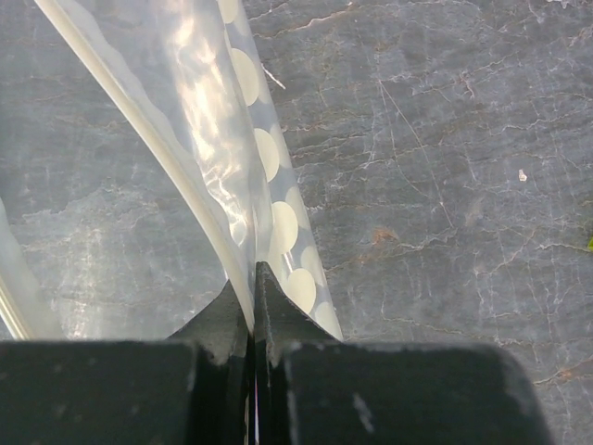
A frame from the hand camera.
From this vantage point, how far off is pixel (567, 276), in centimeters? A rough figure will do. approx. 34 centimeters
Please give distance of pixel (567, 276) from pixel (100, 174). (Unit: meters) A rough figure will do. approx. 0.37 meters
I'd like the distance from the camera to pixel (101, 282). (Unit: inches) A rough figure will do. approx. 11 inches
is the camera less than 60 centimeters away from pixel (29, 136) yes
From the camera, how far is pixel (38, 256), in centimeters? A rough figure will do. approx. 27 centimeters
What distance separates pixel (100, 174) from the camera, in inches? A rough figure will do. approx. 11 inches
